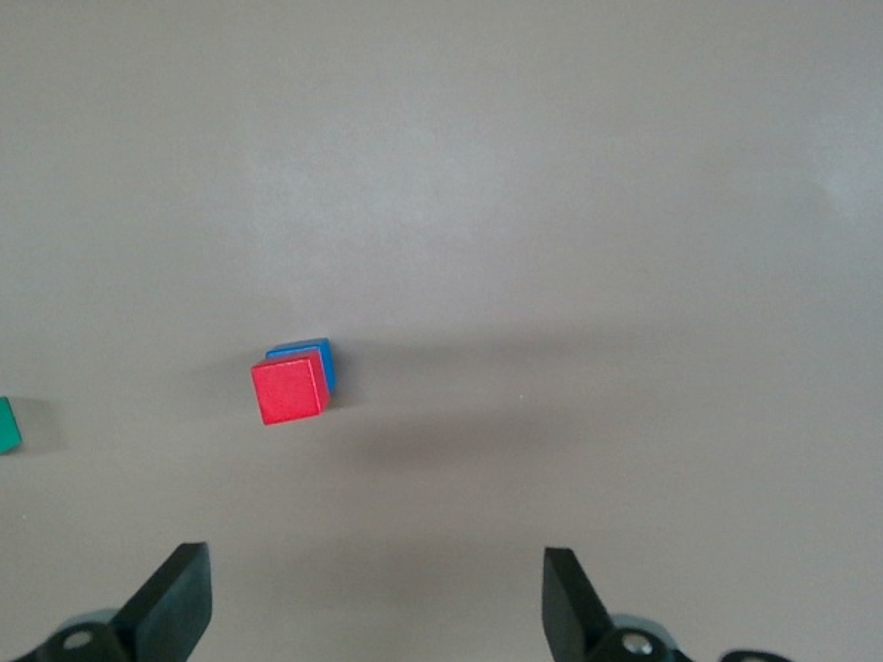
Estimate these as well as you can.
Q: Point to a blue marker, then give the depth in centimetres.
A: not in view
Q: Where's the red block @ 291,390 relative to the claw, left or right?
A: left
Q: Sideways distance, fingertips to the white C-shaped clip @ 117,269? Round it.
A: no white C-shaped clip visible
